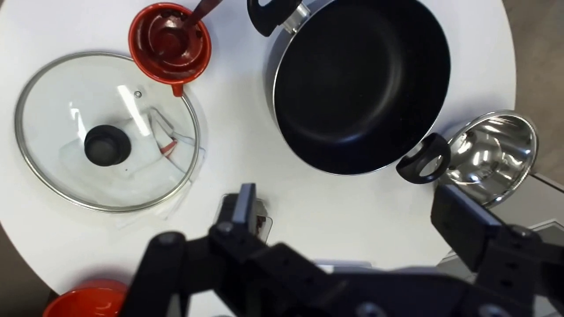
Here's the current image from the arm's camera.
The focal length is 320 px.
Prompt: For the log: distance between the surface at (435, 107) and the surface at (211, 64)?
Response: 337 mm

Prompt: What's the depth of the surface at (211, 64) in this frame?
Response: 471 mm

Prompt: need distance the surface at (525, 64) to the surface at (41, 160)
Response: 1624 mm

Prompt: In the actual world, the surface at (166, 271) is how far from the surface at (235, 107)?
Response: 429 mm

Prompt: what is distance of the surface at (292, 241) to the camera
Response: 649 mm

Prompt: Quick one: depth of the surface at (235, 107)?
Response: 504 mm

